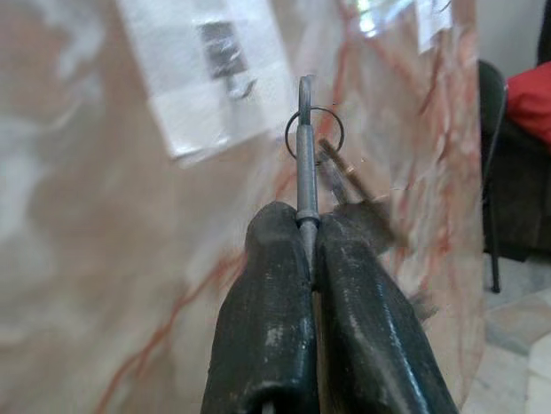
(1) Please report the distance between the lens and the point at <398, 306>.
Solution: 2.4 in.
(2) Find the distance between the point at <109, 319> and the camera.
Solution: 6.0 in.
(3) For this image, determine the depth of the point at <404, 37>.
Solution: 12.8 in.
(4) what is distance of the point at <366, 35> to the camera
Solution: 10.9 in.
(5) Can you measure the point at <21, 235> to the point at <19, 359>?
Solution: 1.8 in.
